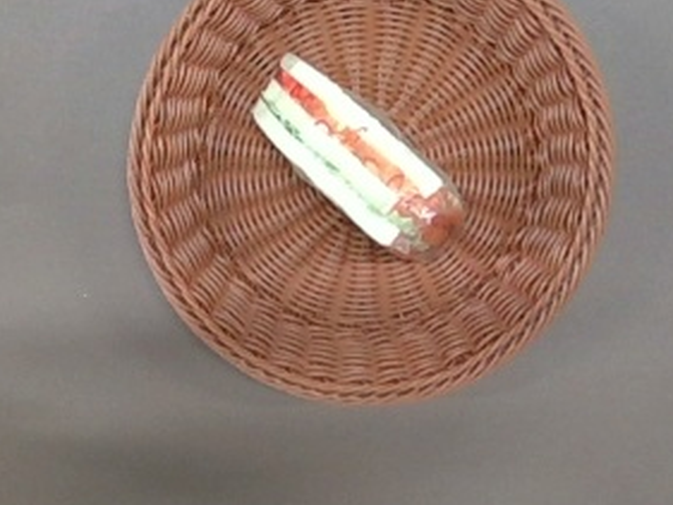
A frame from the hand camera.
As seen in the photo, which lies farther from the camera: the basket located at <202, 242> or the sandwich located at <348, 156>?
basket
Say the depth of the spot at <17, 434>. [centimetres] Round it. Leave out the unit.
65
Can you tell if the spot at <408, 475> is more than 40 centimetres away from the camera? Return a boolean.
true
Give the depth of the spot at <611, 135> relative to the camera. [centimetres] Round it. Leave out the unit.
57
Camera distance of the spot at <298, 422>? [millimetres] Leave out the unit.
651
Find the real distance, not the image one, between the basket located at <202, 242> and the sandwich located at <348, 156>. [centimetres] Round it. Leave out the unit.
13
